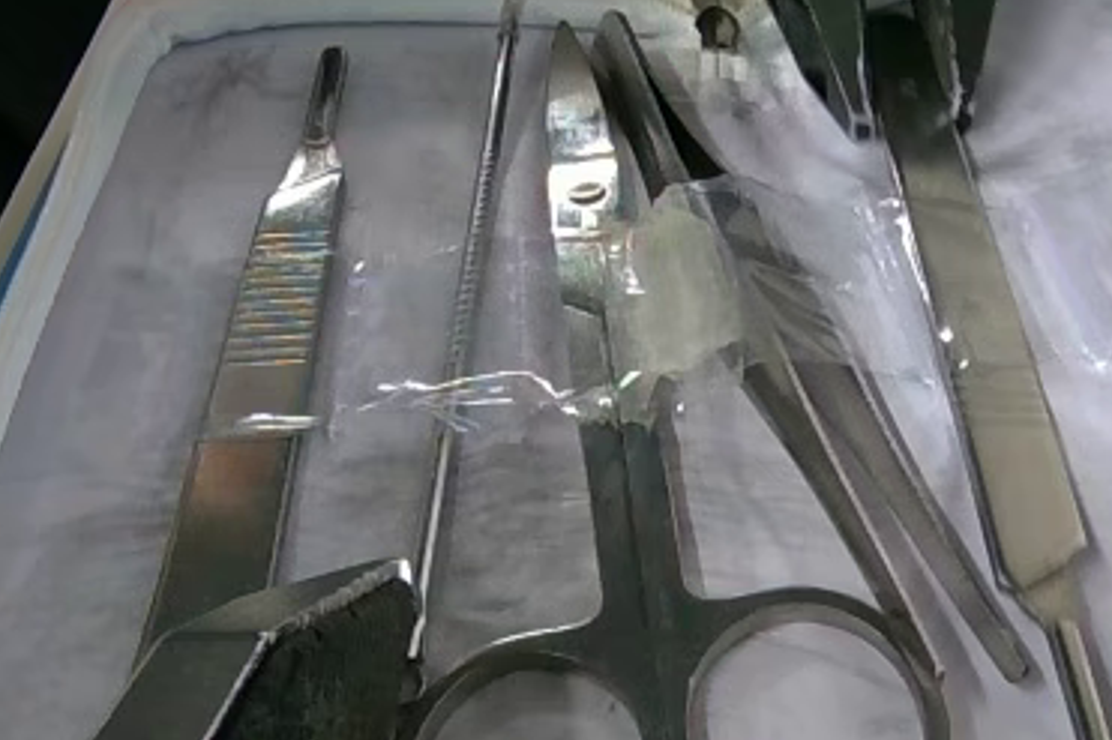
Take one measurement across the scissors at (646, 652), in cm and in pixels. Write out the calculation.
Real span: about 4.3 cm
Endpoints: (421, 696), (903, 603)
Span in the image = sqrt((903 - 421)^2 + (696 - 603)^2) = 491 px
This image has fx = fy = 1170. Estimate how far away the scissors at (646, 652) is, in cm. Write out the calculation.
Distance from the camera = focal length * real span / span in the image = 1170 * 4.3 / 491 = 10.2 cm
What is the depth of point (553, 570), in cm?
11.0
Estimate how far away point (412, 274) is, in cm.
13.8
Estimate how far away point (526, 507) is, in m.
0.114
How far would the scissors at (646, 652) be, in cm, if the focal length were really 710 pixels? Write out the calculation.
Distance from the camera = focal length * real span / span in the image = 710 * 4.3 / 491 = 6.2 cm
